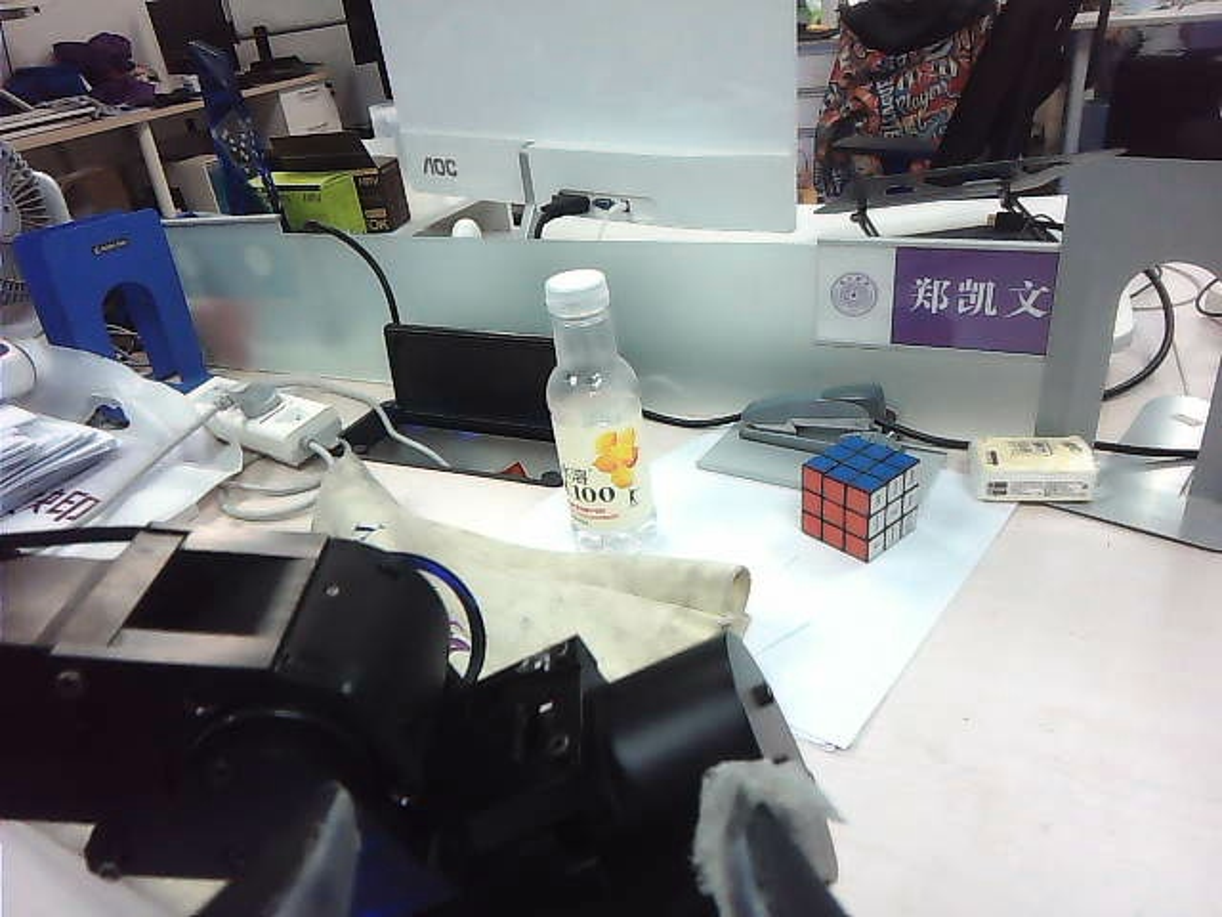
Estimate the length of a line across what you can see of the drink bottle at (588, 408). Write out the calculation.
Physical span ~ 6.4 cm
Edges: (550, 413), (641, 402)
Apparent span = sqrt((641 - 550)**2 + (413 - 402)**2) = 92 px
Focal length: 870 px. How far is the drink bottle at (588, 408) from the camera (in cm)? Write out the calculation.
Depth = focal length * physical span / apparent span = 870 * 6.4 / 92 = 60.5 cm
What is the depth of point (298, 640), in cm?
17.2
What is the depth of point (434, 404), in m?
0.88
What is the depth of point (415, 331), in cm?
84.9
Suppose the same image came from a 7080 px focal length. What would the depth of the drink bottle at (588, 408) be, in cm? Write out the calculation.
Depth = focal length * physical span / apparent span = 7080 * 6.4 / 92 = 492.5 cm
